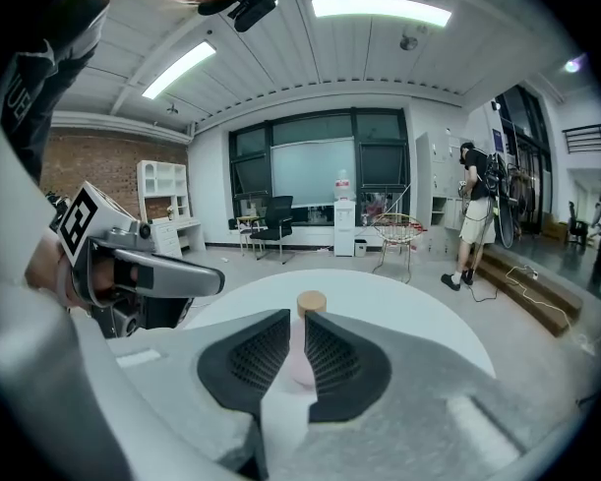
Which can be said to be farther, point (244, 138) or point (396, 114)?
point (244, 138)

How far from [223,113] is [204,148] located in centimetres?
87.6

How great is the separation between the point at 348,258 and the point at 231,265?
178.7 cm

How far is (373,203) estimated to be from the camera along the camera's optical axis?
2507mm

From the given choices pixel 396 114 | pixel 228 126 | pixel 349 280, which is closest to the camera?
pixel 349 280

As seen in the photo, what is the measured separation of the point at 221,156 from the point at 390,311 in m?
3.50

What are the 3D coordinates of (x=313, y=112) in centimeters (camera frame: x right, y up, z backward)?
(24.4, 241.7, -228.1)

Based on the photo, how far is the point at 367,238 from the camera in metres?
2.33

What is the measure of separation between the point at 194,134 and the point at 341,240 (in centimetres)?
380.5

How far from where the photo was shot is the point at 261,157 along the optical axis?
108.81 inches

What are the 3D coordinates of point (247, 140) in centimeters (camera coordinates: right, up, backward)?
(-115.9, 218.6, -276.7)

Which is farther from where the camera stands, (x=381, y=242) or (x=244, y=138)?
(x=244, y=138)

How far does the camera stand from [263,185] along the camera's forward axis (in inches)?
114.62

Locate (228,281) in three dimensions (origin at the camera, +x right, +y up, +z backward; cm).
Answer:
(-88.0, -51.0, -169.0)

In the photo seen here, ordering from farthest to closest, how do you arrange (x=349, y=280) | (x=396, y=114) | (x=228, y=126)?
(x=228, y=126), (x=396, y=114), (x=349, y=280)

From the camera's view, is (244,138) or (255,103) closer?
(255,103)

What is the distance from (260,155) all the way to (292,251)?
203.4 centimetres

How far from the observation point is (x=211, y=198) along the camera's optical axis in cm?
288.2

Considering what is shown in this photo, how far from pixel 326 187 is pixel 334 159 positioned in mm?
536

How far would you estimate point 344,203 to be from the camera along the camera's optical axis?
6.677 ft

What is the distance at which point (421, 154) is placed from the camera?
1651 millimetres

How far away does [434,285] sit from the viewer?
125.9 centimetres

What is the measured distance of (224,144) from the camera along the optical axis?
2640mm
